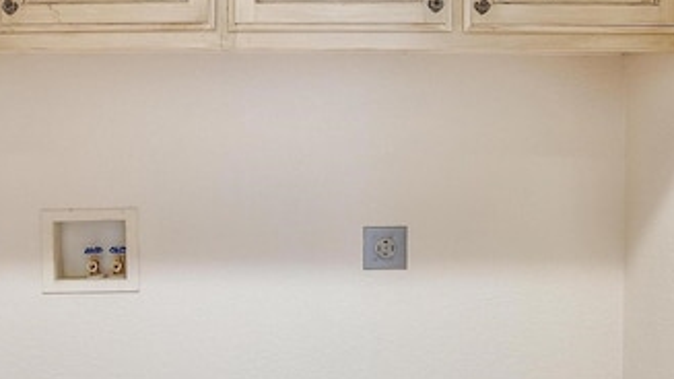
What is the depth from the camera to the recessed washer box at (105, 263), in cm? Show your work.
Edge pixels: (42, 251), (138, 251)
True size across the line of sight ~ 24.4 cm
Apparent size = 138 - 42 = 96 px
Focal length ~ 740 px
Depth = focal length * true size / apparent size = 740 * 24.4 / 96 = 188.1 cm
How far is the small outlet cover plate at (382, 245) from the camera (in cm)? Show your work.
Edge pixels: (362, 248), (407, 248)
True size across the line of sight ~ 11.4 cm
Apparent size = 407 - 362 = 45 px
Depth = focal length * true size / apparent size = 740 * 11.4 / 45 = 187.5 cm
